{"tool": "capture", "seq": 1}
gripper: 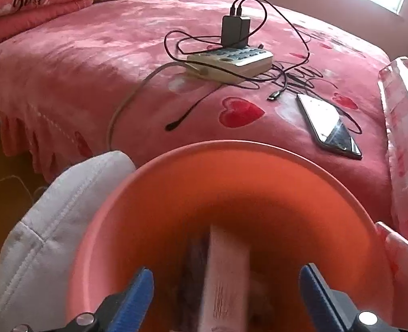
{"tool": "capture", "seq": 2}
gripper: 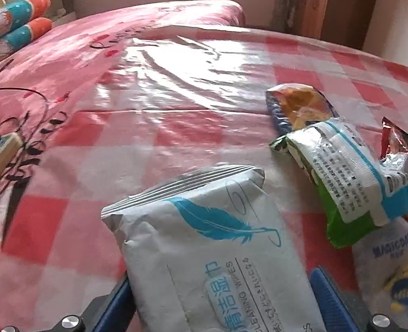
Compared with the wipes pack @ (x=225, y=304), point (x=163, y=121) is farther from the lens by 14.0cm.
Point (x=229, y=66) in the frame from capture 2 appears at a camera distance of 29.6cm.
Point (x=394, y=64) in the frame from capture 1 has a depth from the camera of 37.9cm.
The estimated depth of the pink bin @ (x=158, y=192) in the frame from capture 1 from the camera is 18.0cm.
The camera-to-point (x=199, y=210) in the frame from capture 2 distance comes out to 11.1cm.
